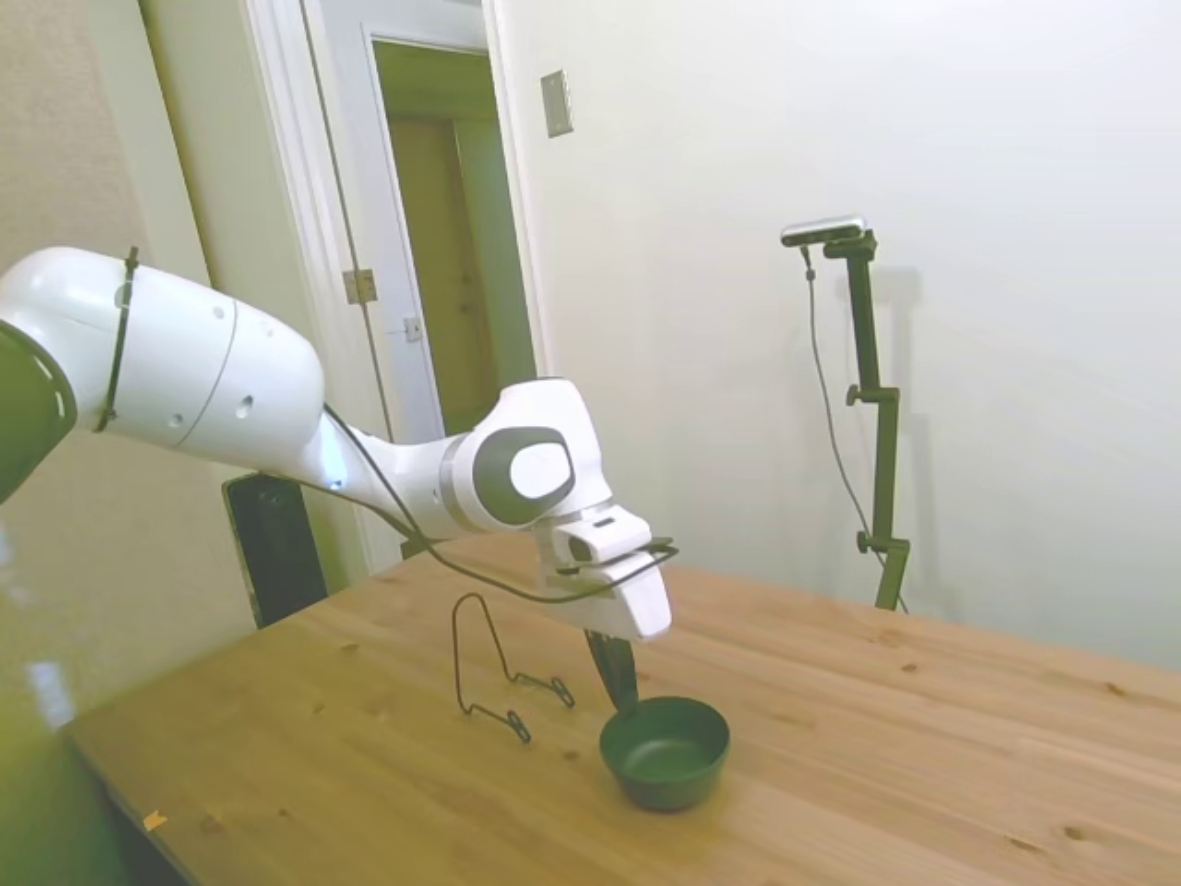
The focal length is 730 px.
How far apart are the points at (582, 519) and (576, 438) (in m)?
0.077
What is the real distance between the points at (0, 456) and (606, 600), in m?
0.468
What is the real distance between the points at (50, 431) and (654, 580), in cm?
45.5
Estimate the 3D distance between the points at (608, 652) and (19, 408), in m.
0.523
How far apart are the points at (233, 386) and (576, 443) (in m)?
0.316
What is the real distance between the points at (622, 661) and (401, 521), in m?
0.255
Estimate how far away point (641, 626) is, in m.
0.643
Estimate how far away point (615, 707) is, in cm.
74.4
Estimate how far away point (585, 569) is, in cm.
67.8
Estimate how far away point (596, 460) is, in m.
0.707
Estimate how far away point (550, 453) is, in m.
0.643
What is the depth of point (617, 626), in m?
0.677
